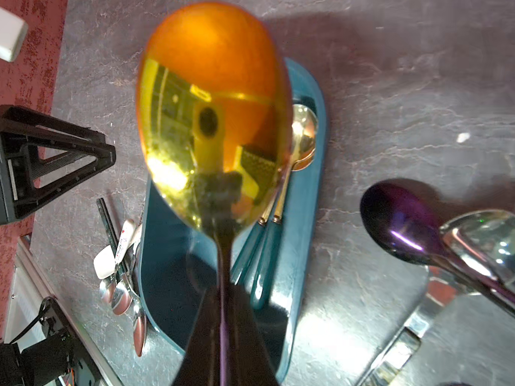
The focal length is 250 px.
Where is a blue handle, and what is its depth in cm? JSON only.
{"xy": [272, 241], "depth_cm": 24.4}
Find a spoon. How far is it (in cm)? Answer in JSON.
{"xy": [400, 223], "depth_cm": 18.0}
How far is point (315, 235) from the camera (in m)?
0.227
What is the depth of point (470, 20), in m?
0.175
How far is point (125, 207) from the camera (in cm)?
39.6
